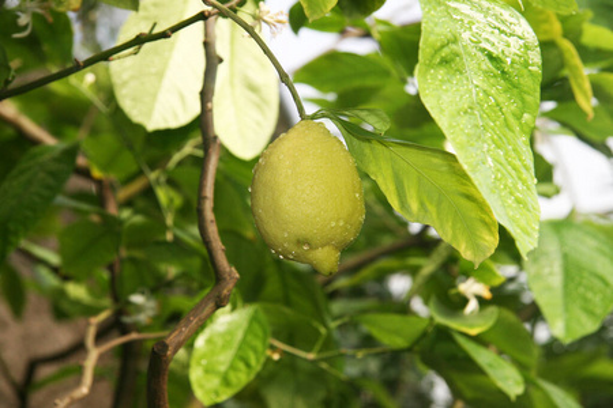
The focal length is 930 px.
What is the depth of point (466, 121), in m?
0.45
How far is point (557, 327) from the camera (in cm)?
72.3
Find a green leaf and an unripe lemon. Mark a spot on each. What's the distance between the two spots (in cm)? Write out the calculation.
Green leaf: at (427, 189), depth ≈ 51.5 cm
Unripe lemon: at (308, 196), depth ≈ 50.0 cm
Gap across the image ≈ 6.6 cm
Depth gap = 51.5 - 50.0 = 1.5 cm
Straight-line distance = √(gap across the image² + depth gap²) = √(6.6² + 1.5²) = 6.8 cm
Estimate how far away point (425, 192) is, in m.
0.52
